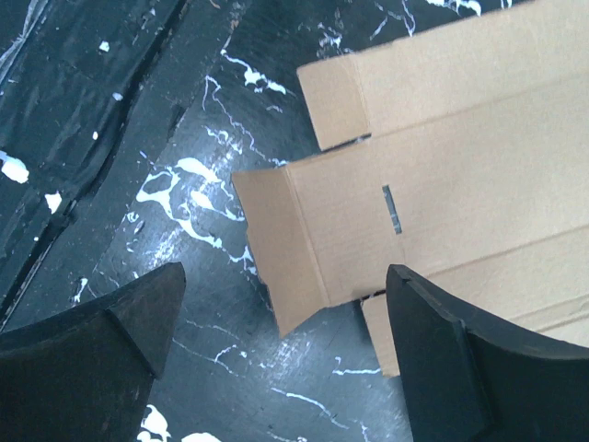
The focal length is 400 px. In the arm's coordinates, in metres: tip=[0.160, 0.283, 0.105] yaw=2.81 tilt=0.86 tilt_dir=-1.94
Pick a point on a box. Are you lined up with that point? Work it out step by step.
Box: at (512, 184)
Where the gripper would land if lowered vertically: (281, 257)
Gap right in the image ≈ 0.141 m
Gap up in the image ≈ 0.040 m
Image right, in the arm's axes = (cos(yaw), sin(yaw)) = (cos(2.81), sin(2.81)) = (-0.946, 0.326)
Image up, in the arm's axes = (-sin(yaw), cos(yaw)) = (-0.326, -0.946)
Move = gap right * image right + gap up * image up = 0.141 * (-0.946, 0.326) + 0.040 * (-0.326, -0.946) = (-0.146, 0.008) m
Goal = tip + move = (0.160, 0.283) + (-0.146, 0.008) = (0.014, 0.291) m
Length of the move = sqrt((-0.146)^2 + 0.008^2) = 0.146 m
Lined up (within 0.02 m)? 0.146 >= 0.02, so no
